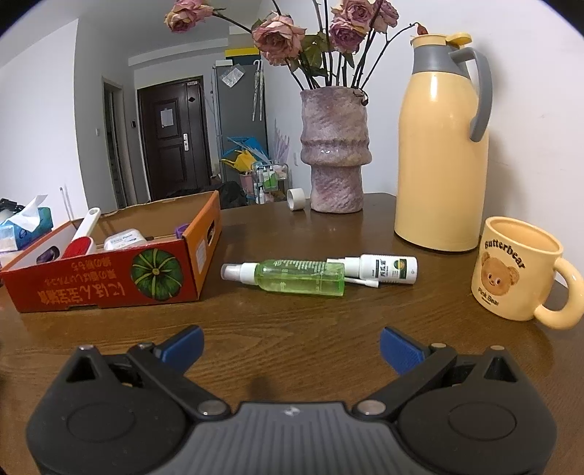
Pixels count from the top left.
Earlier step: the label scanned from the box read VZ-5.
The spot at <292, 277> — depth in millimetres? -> Approximately 268 millimetres.
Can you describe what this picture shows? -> A black gripper with blue pads reaches over a dark wooden table holding a red box of items, a green see-through bottle lying on its side, a vase of dusty pink flowers, a yellow jug with a grey handle and a yellow mug, with a dark door in the background.
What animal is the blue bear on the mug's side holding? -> The bear's face on the mug is brown, not blue, and it isn't holding any animal.
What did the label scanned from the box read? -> The label read VZ-5.
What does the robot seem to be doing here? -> The open gripper seems to be getting ready to pick up something from the table.
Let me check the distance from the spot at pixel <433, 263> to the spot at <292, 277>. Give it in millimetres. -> Approximately 186 millimetres.
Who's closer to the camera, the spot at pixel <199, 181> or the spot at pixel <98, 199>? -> The spot at pixel <98, 199>.
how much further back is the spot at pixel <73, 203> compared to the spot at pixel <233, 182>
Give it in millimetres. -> Approximately 537 millimetres.
